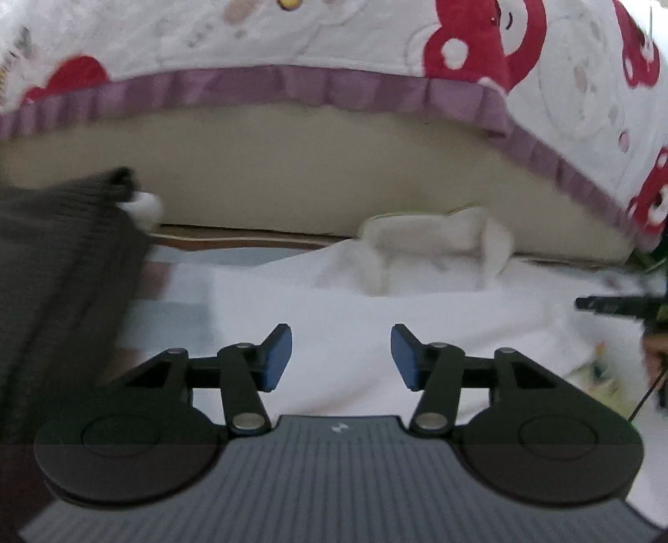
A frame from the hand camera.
Question: How far into the scene is the white garment at pixel [375, 317], counting from the camera in cm? No need to be exact.
Answer: 32 centimeters

Question: For this image, determine the depth of pixel [259, 8]. In cm, please. No need to be exact.
Answer: 24 centimeters

Question: Distance of pixel [357, 237] from camera < 30 centimeters? (yes/no)
Answer: no

Question: Next: pixel [454, 207] or pixel [563, 329], which is closer to the camera?
Answer: pixel [563, 329]

Question: How far does the white garment at pixel [375, 317] sit from pixel [305, 265] in cm? No need to be exact.
Answer: 10 centimeters

Question: Could you estimate how far pixel [575, 263] is from the camera in cm? No need to be exact.
Answer: 50 centimeters

Question: From this vantage point, how far off is pixel [531, 50] in cm? No need to be exact.
Answer: 28 centimeters

